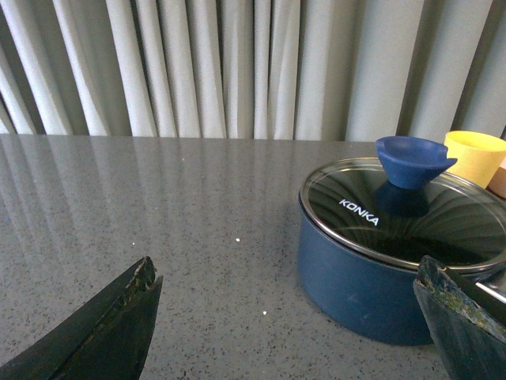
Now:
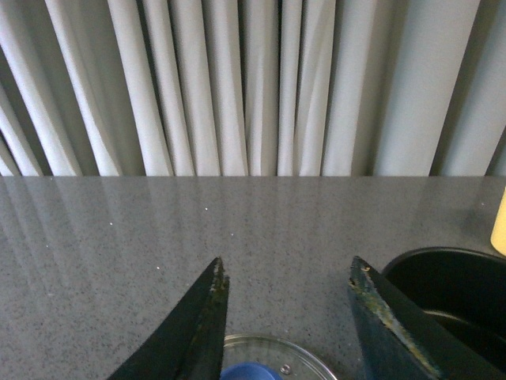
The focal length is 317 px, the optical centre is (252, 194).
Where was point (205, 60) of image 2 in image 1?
[185, 25]
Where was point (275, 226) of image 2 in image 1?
[244, 174]
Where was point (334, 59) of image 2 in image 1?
[302, 27]
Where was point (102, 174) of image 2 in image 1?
[91, 133]
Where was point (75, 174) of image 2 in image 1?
[66, 133]
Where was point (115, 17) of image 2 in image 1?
out of view
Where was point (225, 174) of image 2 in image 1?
[205, 135]
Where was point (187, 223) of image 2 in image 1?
[165, 171]
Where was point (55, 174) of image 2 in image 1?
[48, 133]
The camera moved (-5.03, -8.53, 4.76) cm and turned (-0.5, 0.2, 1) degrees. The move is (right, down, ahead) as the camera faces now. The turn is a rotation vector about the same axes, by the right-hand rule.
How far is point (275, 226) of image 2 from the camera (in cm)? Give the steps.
Match in image 1: (244, 174)
Lens distortion: small
Without the rotation = (244, 174) rotated by (0.5, -0.2, -1) degrees = (243, 171)
Parallax in y = 171 - 226 = -55 px
Pixels from centre = 171 - 194 = -23 px
Depth = (focal length × move down - pixels from centre × move ahead) / parallax = (317 × (-8.53) - (-23) × 4.76) / (-55) = (-2704.01 - (-109.48)) / (-55) = -2594.53 / (-55) = 47.2 cm
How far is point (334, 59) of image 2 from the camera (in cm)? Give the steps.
Match in image 1: (302, 27)
Lens distortion: small
Without the rotation = (302, 27) rotated by (0.5, -0.2, -1) degrees = (298, 23)
Parallax in x = 298 - 334 = -36 px
Pixels from centre = 298 - 252 = 46 px
Depth = (focal length × move right - pixels from centre × move ahead) / parallax = (317 × (-5.03) - 46 × 4.76) / (-36) = (-1594.51 - 218.96) / (-36) = -1813.47 / (-36) = 50.4 cm
